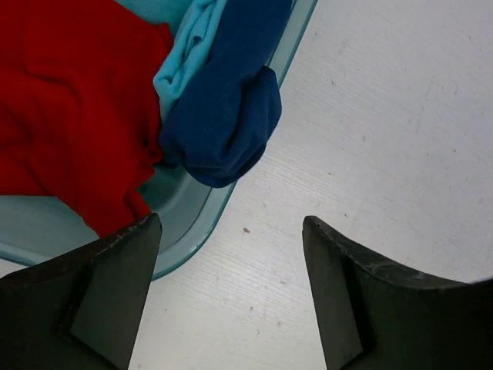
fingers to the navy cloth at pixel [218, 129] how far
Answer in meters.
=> 0.054 meters.
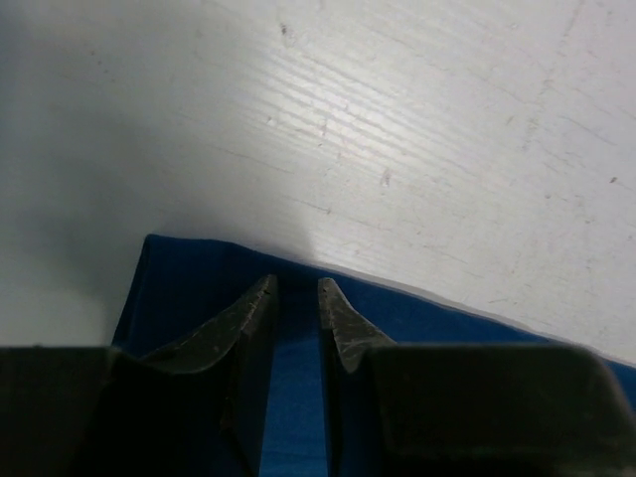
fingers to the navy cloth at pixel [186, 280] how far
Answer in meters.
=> 0.043 meters.
